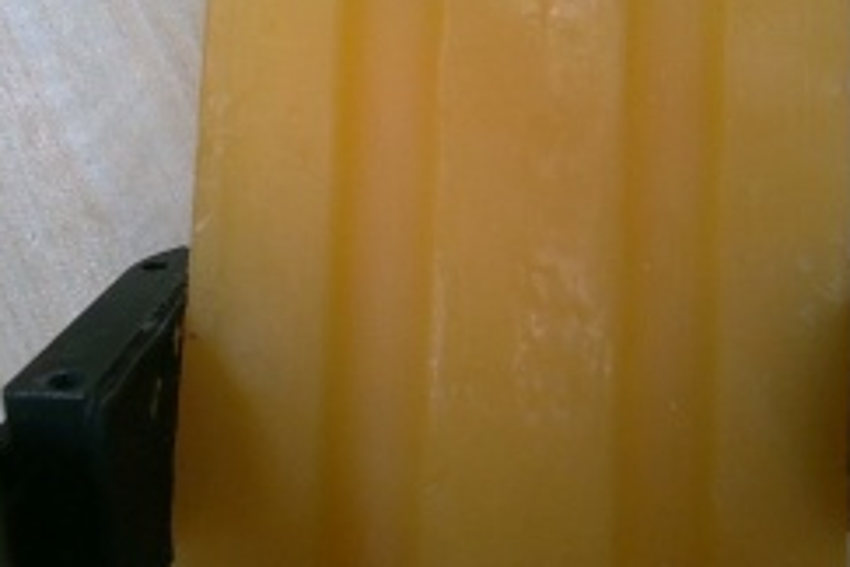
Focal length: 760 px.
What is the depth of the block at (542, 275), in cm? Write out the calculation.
Physical size: about 6.6 cm
Endpoints: (190, 272), (848, 279)
Apparent size = sqrt((848 - 190)^2 + (279 - 272)^2) = 658 px
Depth = focal length * physical size / apparent size = 760 * 6.6 / 658 = 7.6 cm
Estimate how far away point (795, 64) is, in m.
0.078
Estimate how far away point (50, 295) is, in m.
0.110
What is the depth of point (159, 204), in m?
0.112
